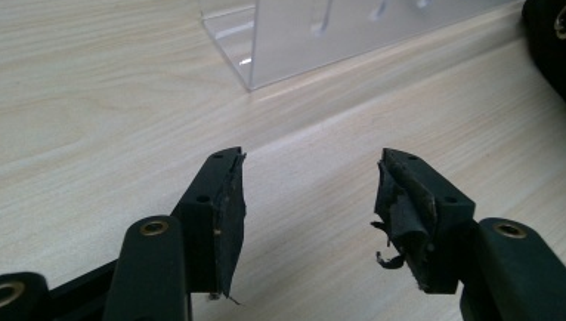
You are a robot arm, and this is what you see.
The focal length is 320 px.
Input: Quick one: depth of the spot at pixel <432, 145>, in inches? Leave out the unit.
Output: 6.9
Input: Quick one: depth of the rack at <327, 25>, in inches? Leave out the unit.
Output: 6.5
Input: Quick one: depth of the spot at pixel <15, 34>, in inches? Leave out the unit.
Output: 6.8
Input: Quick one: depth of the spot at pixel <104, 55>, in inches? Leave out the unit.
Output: 6.9
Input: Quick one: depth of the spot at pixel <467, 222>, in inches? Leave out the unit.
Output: 2.8
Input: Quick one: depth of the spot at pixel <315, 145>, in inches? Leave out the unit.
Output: 6.5
